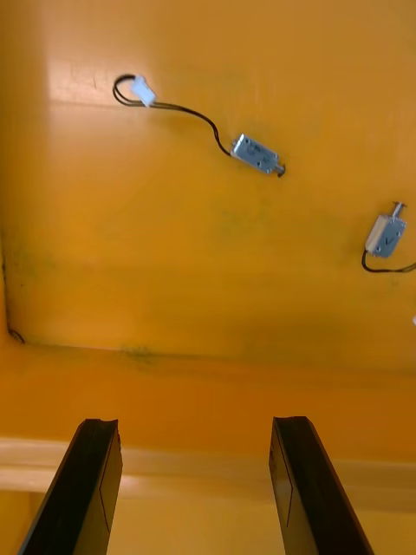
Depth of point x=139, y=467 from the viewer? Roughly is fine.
around 147 millimeters
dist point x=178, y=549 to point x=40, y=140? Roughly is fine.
around 299 millimeters
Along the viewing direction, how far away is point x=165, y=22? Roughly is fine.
around 149 millimeters
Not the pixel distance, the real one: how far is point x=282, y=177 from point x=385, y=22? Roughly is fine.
around 79 millimeters
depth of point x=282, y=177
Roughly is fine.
around 172 millimeters
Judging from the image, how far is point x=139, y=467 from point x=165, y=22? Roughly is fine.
around 196 millimeters
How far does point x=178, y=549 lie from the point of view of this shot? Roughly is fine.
around 259 millimeters
